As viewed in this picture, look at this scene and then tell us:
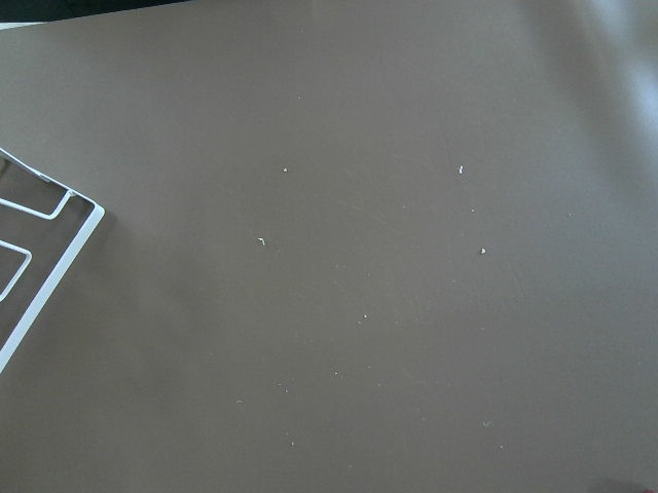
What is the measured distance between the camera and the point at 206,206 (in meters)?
0.386

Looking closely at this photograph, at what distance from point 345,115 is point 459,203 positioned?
12.1 cm

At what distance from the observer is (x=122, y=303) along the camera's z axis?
366mm

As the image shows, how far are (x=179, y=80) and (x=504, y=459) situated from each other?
39.9 cm

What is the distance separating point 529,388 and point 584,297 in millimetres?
86

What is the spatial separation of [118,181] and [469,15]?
1.119ft

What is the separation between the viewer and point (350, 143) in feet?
1.321

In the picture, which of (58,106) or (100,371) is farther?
(58,106)

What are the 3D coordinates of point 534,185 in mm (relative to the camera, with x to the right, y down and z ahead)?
(171, -53, 399)

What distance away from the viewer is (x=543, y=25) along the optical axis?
17.16 inches

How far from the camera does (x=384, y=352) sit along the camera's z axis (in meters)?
0.364

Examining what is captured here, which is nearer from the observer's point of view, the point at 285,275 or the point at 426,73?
the point at 285,275

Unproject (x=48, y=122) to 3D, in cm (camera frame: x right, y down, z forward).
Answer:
(-23.4, -10.6, 39.8)

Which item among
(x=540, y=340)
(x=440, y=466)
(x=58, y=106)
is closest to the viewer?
(x=440, y=466)

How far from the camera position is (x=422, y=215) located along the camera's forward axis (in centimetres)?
39.0

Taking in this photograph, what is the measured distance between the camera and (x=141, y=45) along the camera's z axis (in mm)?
418

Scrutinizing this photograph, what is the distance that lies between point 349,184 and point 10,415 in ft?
1.007

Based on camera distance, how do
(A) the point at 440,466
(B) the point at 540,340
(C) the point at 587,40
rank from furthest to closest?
(C) the point at 587,40, (B) the point at 540,340, (A) the point at 440,466

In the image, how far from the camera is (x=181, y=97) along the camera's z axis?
0.408m

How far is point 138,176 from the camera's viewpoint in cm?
39.0

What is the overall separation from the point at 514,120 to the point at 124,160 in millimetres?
330

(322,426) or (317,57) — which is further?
(317,57)

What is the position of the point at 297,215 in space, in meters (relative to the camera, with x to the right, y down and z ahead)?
(-0.026, -0.028, 0.387)
